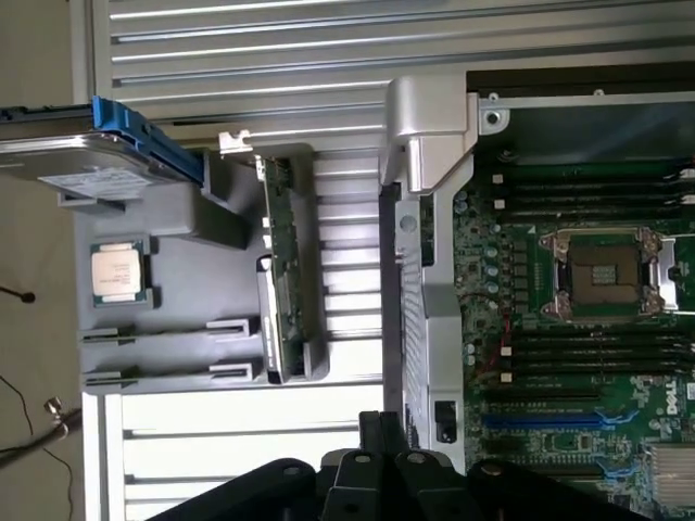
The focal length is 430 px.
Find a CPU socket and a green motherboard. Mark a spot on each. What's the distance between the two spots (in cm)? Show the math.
CPU socket: pixel (604, 266), depth ≈ 34.7 cm
Green motherboard: pixel (576, 276), depth ≈ 34.8 cm
Gap in the image plane ≈ 2.4 cm
Depth gap = 34.8 - 34.7 = 0.1 cm
Straight-line distance = √(gap in the image plane² + depth gap²) = √(2.4² + 0.1²) = 2.4 cm
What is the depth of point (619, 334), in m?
0.345
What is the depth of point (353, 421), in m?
0.373
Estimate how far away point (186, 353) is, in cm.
36.7
